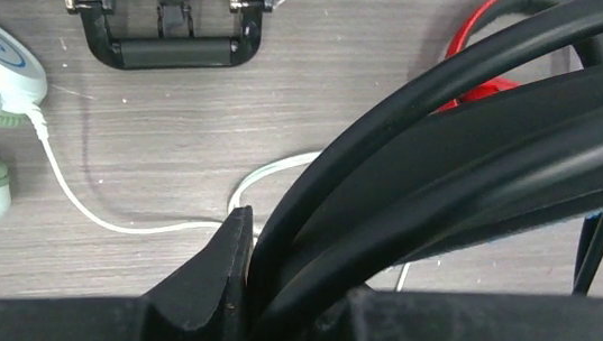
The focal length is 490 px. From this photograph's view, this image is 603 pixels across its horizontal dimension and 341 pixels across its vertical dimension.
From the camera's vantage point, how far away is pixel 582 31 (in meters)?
0.080

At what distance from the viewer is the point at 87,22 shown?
360 millimetres

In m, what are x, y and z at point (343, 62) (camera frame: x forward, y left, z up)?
(0.442, -0.037, 0.098)

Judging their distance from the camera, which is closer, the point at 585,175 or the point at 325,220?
the point at 585,175

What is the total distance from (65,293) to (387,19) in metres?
0.382

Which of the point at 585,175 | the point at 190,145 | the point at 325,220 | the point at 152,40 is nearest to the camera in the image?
the point at 585,175

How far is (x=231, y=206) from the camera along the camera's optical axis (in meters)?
0.430

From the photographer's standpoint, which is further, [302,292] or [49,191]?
[49,191]

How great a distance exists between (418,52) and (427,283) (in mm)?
227

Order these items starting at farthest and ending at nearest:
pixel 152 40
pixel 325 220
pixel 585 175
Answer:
pixel 152 40 > pixel 325 220 > pixel 585 175

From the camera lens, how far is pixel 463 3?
0.457 metres

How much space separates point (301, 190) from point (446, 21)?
0.408 m

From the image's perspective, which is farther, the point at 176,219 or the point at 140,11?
the point at 176,219

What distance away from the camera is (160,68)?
40.9 centimetres

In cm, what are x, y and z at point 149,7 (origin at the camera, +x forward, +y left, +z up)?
(39.1, 12.5, 13.5)

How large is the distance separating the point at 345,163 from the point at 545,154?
0.124ft

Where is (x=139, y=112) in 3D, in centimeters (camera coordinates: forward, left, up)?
(41.2, 14.0, 5.0)

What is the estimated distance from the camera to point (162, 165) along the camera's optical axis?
423 millimetres

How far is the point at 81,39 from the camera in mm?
393

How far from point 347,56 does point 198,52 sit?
0.445 ft

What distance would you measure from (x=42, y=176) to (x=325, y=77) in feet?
0.860

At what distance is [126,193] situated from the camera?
0.420 metres

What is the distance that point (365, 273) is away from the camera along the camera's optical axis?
7.5cm
